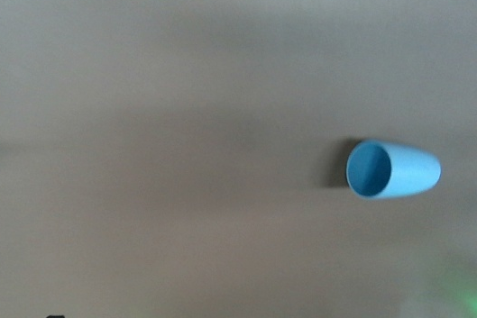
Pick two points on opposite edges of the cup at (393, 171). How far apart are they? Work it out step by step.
Physical size ≈ 7.3 cm
Opposite edges: (393, 143), (393, 197)
Apparent size = 197 - 143 = 54 px
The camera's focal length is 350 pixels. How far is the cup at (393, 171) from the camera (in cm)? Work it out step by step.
Distance from the camera = focal length · physical size / apparent size = 350 · 7.3 / 54 = 47.3 cm
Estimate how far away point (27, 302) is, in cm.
52.7
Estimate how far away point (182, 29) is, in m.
0.380
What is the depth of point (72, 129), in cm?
41.1
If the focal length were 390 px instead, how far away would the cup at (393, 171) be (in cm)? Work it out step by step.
Distance from the camera = focal length · physical size / apparent size = 390 · 7.3 / 54 = 52.7 cm
